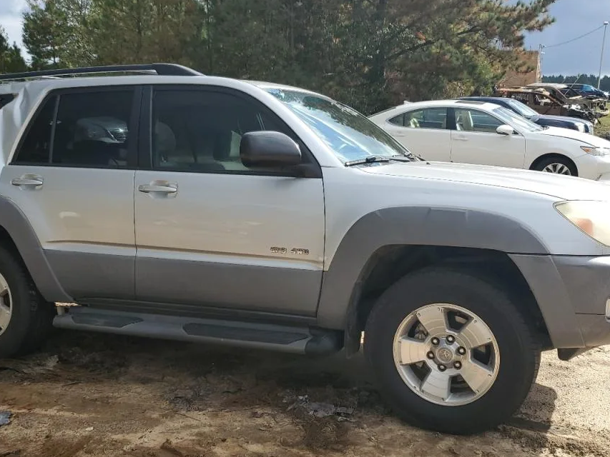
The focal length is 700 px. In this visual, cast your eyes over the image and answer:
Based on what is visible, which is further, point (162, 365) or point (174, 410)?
point (162, 365)

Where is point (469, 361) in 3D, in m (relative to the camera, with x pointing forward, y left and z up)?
(3.57, -0.83, -0.68)

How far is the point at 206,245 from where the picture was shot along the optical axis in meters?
4.01

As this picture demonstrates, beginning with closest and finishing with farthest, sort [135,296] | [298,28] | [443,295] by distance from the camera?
1. [443,295]
2. [135,296]
3. [298,28]

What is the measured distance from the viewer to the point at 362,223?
367 centimetres

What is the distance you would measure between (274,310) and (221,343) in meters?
0.36

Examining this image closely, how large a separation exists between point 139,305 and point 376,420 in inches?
63.1

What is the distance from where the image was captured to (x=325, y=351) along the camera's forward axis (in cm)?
380

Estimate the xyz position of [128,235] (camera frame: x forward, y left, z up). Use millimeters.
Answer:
(4189, 1059, -41)

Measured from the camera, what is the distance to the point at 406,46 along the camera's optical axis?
21.5 meters

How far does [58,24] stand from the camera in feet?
110

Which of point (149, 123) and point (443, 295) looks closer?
point (443, 295)

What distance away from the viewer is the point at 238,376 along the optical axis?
449 centimetres

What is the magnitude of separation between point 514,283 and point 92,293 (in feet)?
8.30

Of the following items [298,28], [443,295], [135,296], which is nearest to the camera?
[443,295]

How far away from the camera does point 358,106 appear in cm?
2139

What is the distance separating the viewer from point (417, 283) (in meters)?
3.62

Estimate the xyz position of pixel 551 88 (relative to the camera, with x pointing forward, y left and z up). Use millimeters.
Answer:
(31662, -10714, 6097)

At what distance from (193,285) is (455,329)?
1507mm

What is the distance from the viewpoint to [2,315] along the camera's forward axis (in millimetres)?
4606

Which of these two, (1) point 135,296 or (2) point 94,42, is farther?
(2) point 94,42

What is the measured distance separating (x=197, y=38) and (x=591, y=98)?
19.3m

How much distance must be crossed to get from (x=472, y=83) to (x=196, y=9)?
8.95 m
